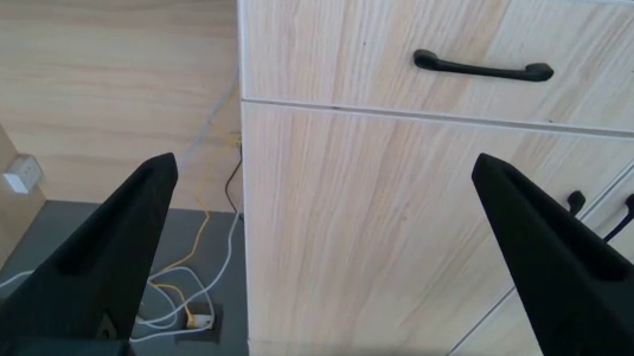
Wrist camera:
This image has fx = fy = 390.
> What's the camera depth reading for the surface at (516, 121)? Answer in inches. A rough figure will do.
approx. 17 inches
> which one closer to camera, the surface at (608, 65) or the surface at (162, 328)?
the surface at (608, 65)
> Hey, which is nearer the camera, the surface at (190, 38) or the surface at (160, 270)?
the surface at (190, 38)
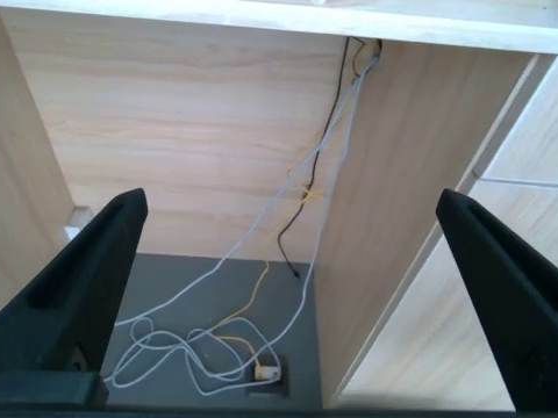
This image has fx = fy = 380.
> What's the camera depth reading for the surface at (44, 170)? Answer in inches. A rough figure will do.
approx. 39 inches
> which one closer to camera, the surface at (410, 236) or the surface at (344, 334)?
the surface at (410, 236)
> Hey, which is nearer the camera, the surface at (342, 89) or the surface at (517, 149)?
the surface at (517, 149)
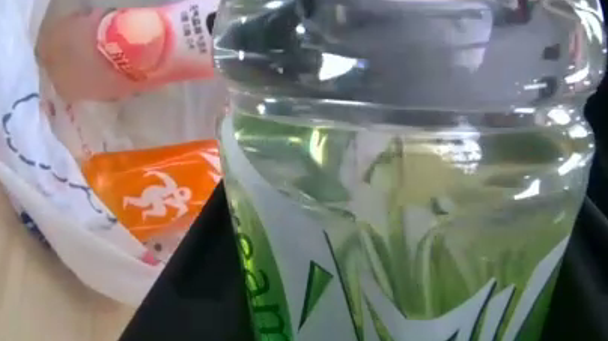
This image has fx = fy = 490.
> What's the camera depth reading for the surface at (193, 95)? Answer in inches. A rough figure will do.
approx. 15 inches
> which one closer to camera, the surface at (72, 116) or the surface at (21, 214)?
the surface at (21, 214)
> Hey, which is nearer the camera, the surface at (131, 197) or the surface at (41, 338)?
the surface at (41, 338)
